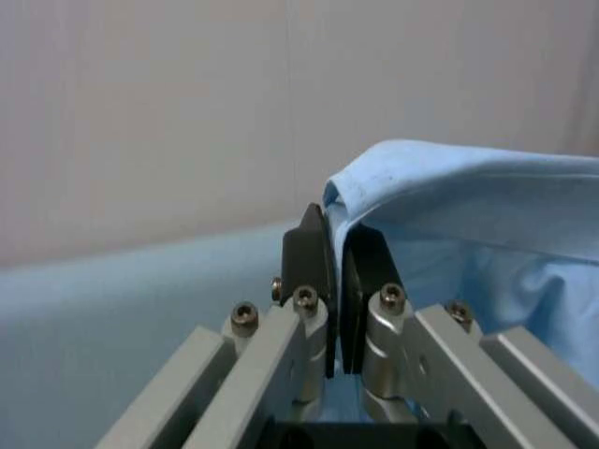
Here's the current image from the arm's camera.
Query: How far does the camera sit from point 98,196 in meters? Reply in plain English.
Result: It's 0.566 m away.
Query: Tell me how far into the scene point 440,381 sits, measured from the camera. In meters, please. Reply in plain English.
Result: Roughly 0.072 m.
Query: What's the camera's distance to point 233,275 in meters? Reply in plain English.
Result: Estimated at 0.591 m.
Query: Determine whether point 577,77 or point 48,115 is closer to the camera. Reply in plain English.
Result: It looks like point 48,115 is nearer.
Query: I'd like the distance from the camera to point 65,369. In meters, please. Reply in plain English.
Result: About 0.555 m from the camera.
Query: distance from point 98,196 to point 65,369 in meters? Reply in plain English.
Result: I get 0.245 m.
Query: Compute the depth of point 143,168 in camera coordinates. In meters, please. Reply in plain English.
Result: I'd say 0.563 m.
